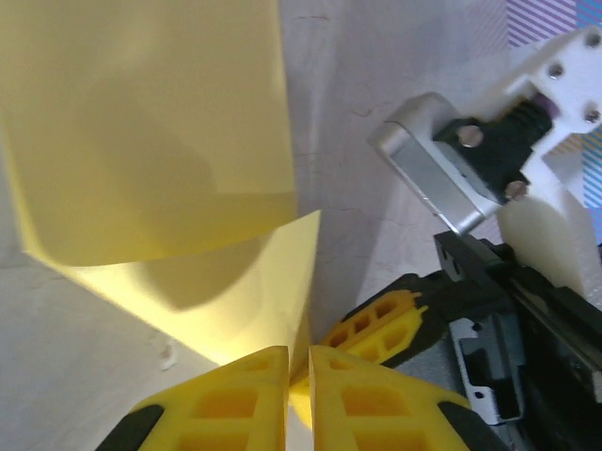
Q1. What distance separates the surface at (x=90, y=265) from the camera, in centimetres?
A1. 9.3 cm

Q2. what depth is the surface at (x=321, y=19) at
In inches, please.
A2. 6.8 in

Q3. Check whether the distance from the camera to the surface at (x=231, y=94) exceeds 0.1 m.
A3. Yes

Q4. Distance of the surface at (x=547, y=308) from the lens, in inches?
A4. 4.3 in

